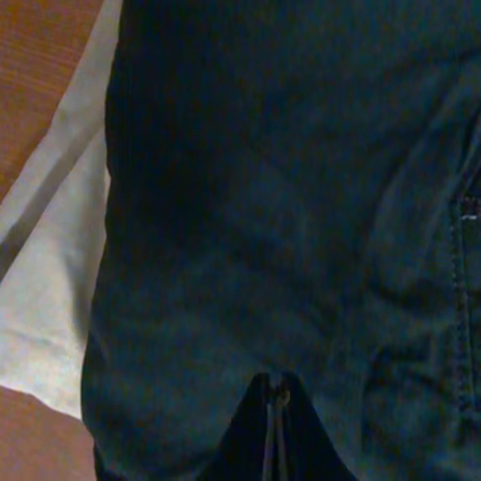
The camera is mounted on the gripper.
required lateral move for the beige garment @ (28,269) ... left
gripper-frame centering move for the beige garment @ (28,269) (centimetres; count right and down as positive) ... [-11.8, 2.9]
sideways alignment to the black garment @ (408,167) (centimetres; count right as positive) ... 5.8
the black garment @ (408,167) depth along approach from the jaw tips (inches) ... 4.7
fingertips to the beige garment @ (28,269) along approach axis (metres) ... 0.106
